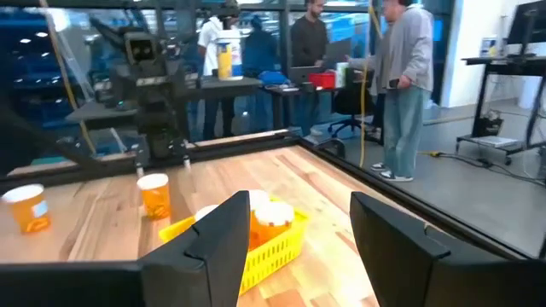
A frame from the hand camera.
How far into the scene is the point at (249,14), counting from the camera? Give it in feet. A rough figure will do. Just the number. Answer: 11
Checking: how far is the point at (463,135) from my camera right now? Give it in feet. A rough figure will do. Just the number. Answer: 11
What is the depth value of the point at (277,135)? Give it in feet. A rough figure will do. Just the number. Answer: 3
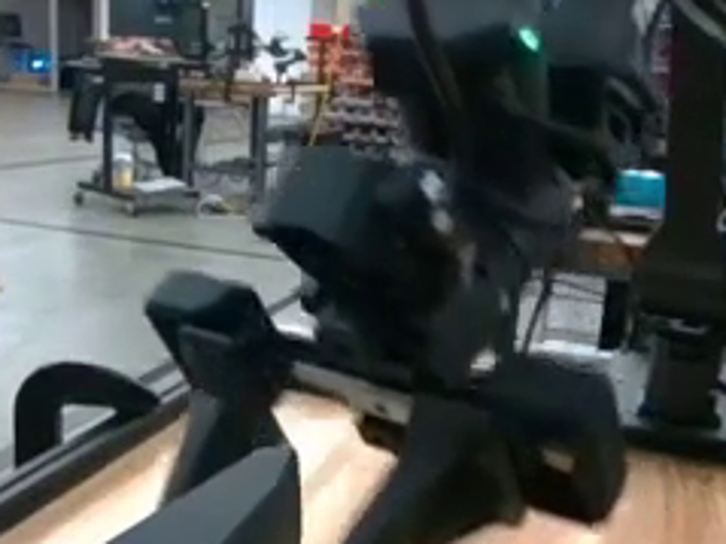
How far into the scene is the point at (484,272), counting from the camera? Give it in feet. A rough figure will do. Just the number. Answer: 1
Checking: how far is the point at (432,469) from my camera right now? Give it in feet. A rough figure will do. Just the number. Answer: 1
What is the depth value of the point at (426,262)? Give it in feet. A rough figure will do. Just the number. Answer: 1
